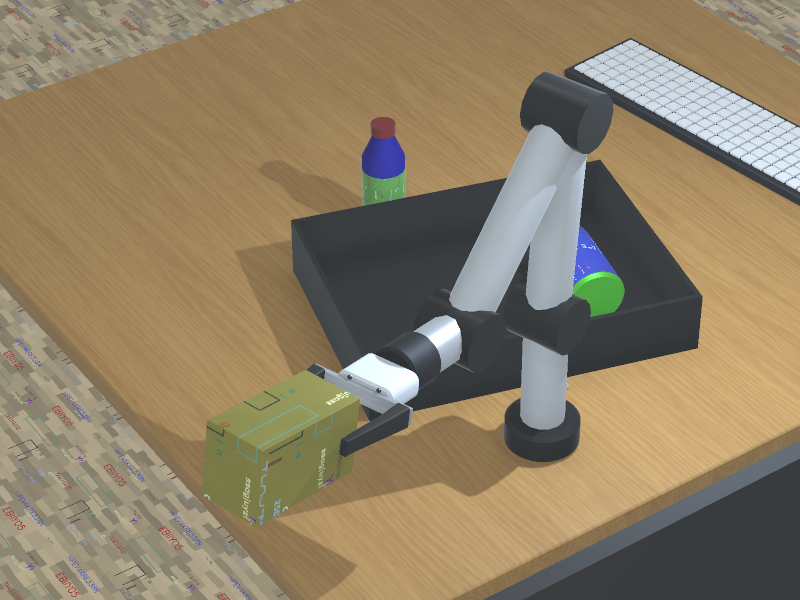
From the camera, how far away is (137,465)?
3398 millimetres

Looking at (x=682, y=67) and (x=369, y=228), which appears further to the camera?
(x=682, y=67)

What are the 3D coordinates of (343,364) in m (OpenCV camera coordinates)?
(-0.065, 0.074, 2.511)

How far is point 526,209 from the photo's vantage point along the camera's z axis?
216.6cm

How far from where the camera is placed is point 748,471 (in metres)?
2.088

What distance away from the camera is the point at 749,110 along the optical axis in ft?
9.600

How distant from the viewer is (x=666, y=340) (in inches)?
99.26

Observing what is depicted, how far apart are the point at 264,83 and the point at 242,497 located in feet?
3.875

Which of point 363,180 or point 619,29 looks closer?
point 363,180

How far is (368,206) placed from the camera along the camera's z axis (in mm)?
2648

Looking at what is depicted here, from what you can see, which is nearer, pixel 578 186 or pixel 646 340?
pixel 578 186

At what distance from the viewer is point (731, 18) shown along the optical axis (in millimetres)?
4492

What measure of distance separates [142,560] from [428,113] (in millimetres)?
806

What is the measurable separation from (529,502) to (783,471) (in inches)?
13.16

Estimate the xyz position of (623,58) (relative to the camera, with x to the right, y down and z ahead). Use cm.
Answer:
(30.9, -33.4, 303.4)

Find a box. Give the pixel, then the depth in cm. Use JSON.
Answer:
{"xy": [278, 447], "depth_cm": 191.8}

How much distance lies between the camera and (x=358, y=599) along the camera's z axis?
2.221 meters

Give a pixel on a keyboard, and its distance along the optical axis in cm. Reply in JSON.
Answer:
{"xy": [698, 113], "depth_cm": 292.0}

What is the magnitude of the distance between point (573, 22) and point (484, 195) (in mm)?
549
